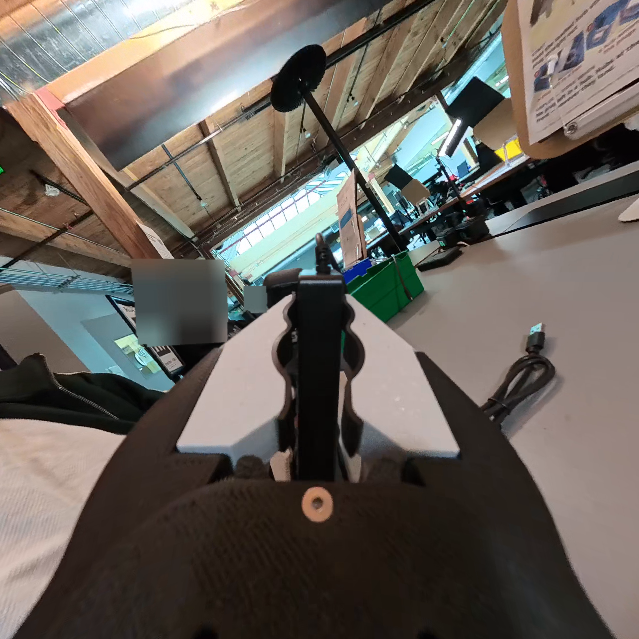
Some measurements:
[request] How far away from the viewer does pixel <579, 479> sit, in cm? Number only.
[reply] 15.1
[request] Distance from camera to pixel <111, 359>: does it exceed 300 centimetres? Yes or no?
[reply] yes
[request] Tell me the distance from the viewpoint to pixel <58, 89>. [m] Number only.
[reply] 1.807
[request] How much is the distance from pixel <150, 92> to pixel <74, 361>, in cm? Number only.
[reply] 327.0
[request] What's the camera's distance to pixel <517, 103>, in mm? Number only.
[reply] 377
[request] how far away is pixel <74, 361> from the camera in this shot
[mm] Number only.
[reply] 3444
